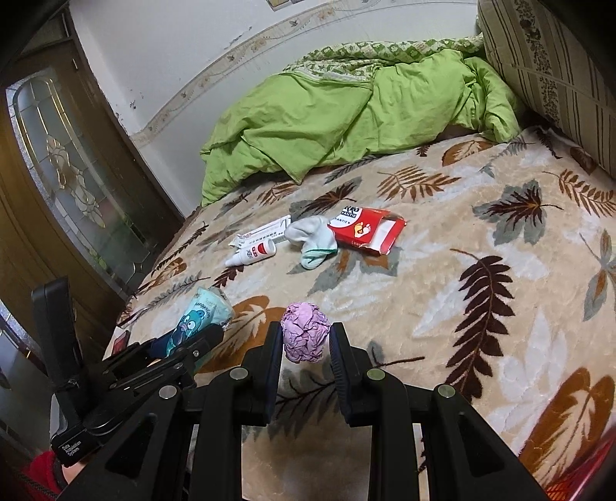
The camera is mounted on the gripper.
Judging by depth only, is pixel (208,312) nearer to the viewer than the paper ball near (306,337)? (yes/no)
no
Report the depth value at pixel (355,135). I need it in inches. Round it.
22
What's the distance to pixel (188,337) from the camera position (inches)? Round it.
7
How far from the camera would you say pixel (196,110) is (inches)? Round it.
33
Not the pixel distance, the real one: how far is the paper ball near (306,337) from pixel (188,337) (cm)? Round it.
12
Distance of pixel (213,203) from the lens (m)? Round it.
0.80
